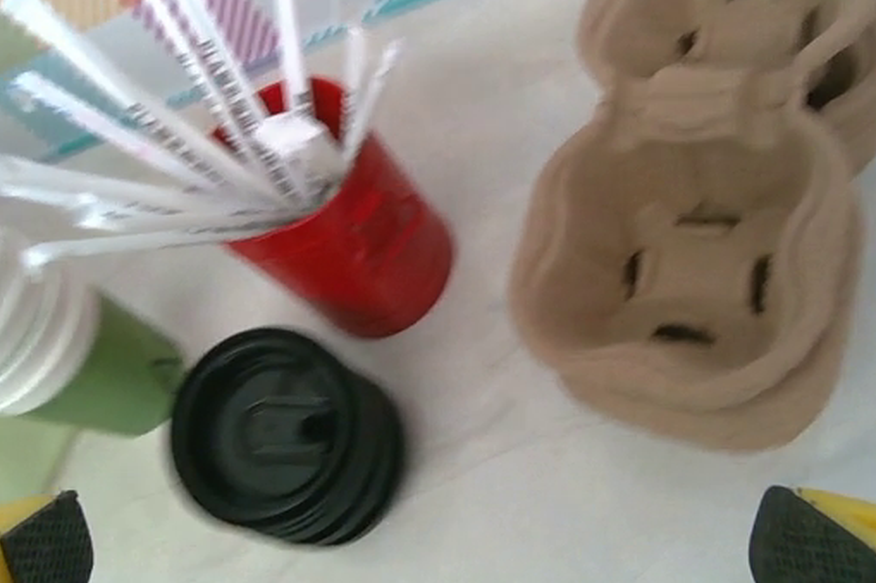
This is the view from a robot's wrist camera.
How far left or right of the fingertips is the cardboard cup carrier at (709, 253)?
The lateral move that lines the hand up with the cardboard cup carrier at (709, 253) is 11.3 centimeters right.
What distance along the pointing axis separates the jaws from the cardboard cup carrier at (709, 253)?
The axial distance from the jaws to the cardboard cup carrier at (709, 253) is 16.8 centimeters.
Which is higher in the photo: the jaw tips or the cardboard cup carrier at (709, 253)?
The cardboard cup carrier at (709, 253) is higher in the photo.
